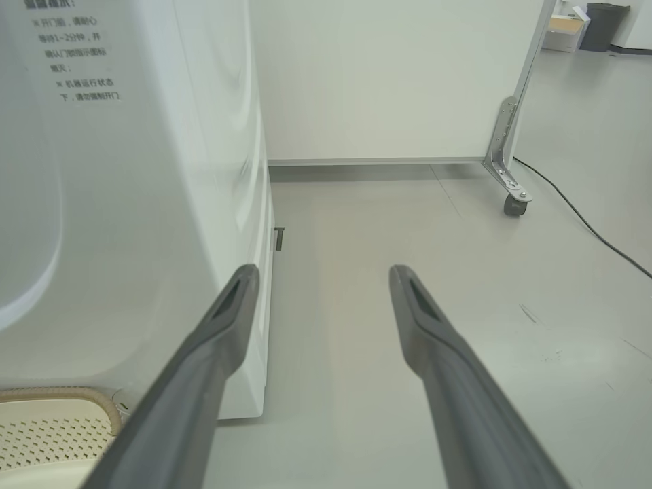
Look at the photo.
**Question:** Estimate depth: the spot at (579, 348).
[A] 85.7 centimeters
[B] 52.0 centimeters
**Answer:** [B]

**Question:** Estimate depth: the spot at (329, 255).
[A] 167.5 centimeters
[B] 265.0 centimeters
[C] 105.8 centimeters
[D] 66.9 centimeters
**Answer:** [D]

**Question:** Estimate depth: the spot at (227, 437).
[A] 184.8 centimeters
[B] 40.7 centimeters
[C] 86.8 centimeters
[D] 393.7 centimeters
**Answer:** [B]

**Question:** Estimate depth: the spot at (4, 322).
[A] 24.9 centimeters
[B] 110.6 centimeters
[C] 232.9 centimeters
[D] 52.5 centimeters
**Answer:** [A]

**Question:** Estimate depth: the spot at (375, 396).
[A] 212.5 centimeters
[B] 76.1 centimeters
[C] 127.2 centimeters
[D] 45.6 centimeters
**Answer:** [D]

